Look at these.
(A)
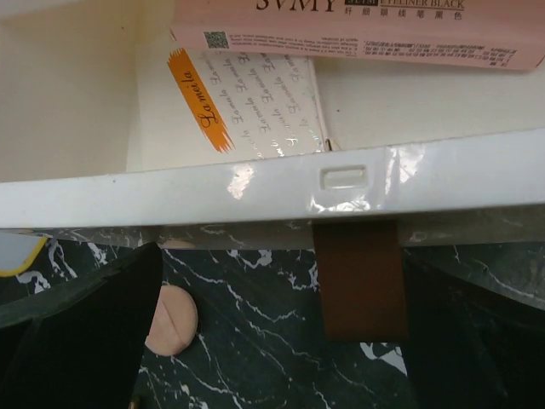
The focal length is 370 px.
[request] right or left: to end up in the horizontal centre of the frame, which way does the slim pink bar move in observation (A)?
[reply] Left.
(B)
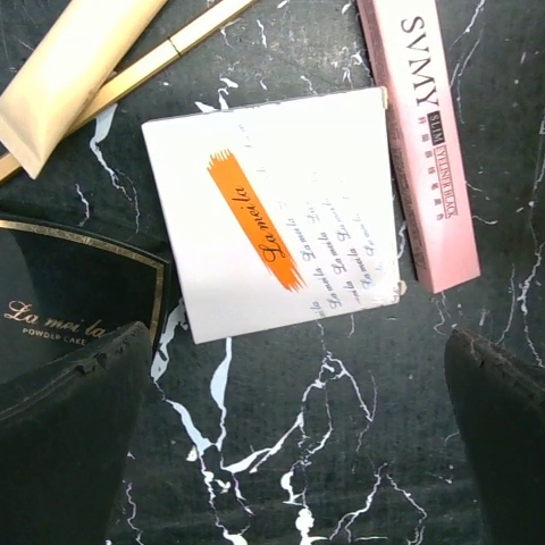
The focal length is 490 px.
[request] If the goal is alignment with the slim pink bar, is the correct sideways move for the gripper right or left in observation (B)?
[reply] Right.
